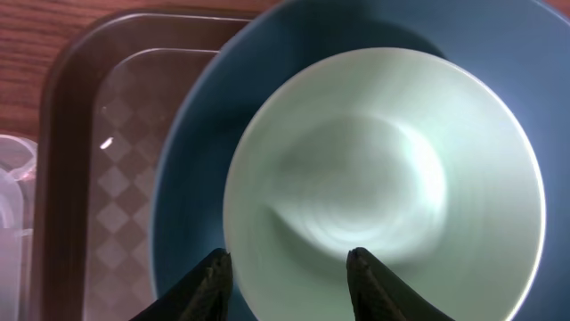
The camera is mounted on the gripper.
The point at 73,223 appears at a camera distance of 5 inches.
The point at 75,25 appears at a camera distance of 6 inches.
The point at 69,88 appears at a camera distance of 5 inches.
The point at 110,144 appears at a camera distance of 6 inches.
The point at 293,29 appears at a camera distance of 4 inches.
The point at 327,209 appears at a camera distance of 6 inches.
The estimated depth of the point at 424,93 from the camera is 5 inches.
